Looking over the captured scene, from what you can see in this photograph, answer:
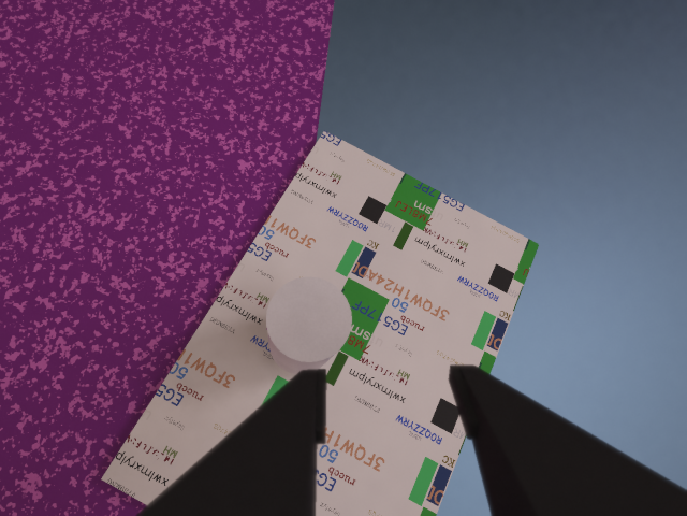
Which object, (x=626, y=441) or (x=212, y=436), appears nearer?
(x=212, y=436)

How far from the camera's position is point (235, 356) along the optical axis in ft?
0.803

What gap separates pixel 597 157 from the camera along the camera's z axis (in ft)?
1.090

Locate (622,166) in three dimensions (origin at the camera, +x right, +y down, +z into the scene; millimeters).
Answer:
(203, -67, 333)

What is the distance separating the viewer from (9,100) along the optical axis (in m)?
0.285

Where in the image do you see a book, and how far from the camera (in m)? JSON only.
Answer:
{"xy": [394, 357], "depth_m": 0.256}

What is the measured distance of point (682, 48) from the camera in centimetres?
37.9

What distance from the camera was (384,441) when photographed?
242 millimetres

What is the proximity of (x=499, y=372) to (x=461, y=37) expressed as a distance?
0.819ft

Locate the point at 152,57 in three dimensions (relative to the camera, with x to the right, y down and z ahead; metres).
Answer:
(-0.129, -0.135, 0.308)

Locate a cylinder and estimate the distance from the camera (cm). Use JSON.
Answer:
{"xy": [307, 324], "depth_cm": 18.3}

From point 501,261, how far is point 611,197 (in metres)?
0.109

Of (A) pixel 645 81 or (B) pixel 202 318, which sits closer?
(B) pixel 202 318

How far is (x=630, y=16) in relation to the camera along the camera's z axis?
382mm

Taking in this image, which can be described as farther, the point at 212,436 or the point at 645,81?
the point at 645,81

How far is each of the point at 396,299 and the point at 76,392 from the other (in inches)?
7.05

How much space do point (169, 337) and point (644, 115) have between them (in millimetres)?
375

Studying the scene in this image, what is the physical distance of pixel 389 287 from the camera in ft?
0.881

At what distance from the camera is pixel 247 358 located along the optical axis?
245 millimetres
